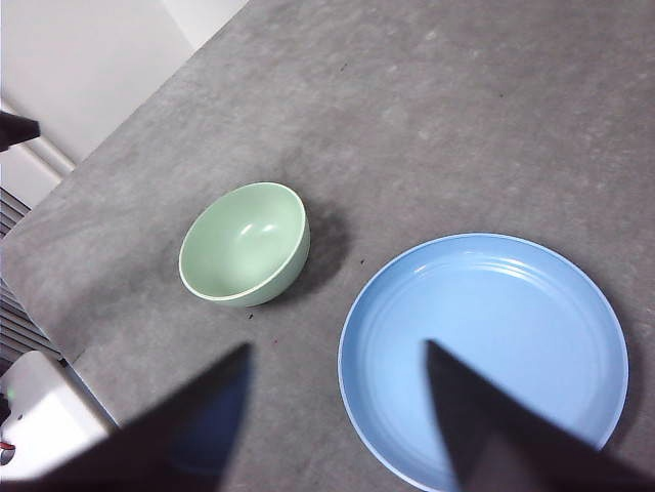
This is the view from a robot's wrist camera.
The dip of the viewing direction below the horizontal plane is 48°.
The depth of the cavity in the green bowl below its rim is 5.3 cm.
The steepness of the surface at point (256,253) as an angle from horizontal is 4°.
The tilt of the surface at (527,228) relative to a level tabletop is 0°.
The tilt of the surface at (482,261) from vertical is 57°.
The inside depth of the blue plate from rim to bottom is 2.2 cm.
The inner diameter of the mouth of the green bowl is 13.7 cm.
